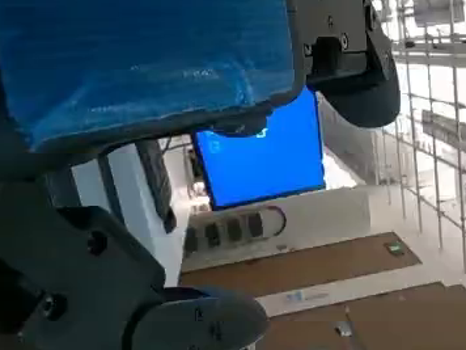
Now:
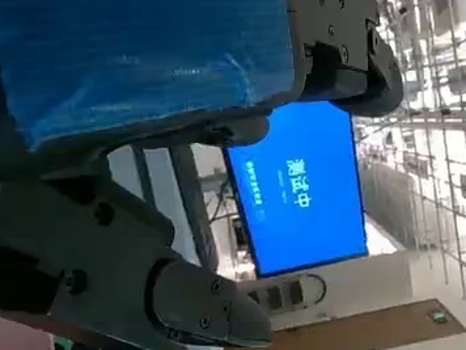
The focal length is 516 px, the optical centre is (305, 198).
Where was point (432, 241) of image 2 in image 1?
[392, 176]
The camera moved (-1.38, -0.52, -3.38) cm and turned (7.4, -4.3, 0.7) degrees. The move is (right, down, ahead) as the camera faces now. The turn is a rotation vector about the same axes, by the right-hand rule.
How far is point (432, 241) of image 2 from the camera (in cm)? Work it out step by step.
Same point in image 1: (392, 176)
Lens distortion: small
With the camera's turn undone = (392, 176) rotated by (-7.4, 4.3, -0.7) degrees = (433, 242)
Shift in x = 433 - 432 = 1 px, too small to triangulate
Depth by eye ≈ 525.9 cm
